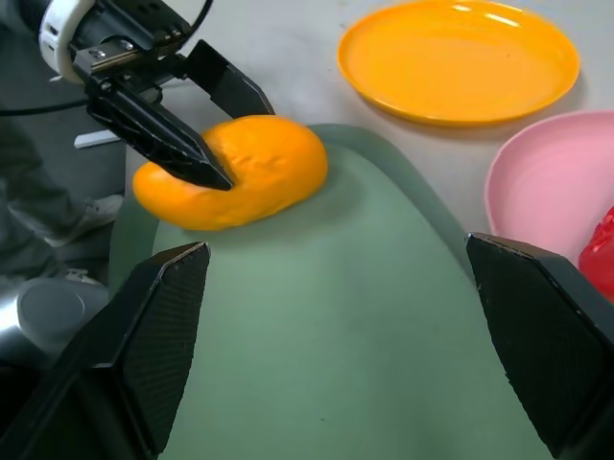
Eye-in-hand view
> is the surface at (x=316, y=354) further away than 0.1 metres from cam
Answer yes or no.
Yes.
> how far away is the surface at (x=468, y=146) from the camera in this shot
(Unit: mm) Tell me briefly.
In camera coordinates, the surface at (x=468, y=146) has a depth of 271 millimetres.
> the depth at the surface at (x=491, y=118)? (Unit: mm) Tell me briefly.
Seen from the camera, the surface at (x=491, y=118) lies at a depth of 269 millimetres.
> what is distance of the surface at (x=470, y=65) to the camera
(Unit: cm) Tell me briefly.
From the lens, the surface at (x=470, y=65) is about 33.0 centimetres away.
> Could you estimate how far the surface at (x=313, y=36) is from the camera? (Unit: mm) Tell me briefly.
The depth of the surface at (x=313, y=36) is 395 millimetres.
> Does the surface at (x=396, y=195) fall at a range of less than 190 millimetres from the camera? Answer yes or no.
No.
